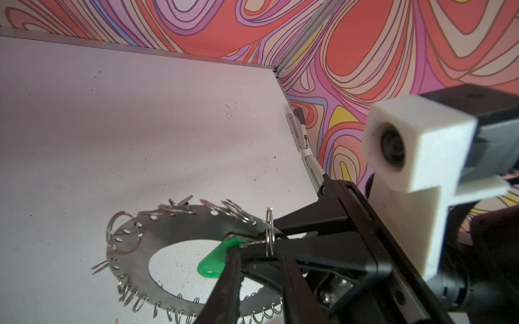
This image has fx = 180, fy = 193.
Q: Find: distance between gripper tips and the green key at pixel (214,261). Use cm.
A: 4.1
